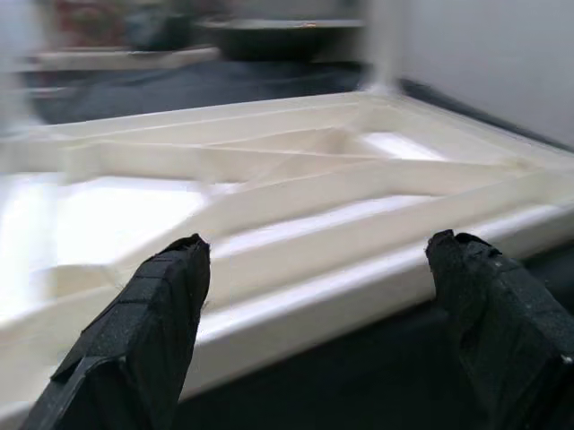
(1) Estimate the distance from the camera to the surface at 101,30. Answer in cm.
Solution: roughly 94.6 centimeters
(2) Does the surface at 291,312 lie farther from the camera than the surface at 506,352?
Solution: yes
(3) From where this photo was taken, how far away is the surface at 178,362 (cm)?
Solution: roughly 8.1 centimeters
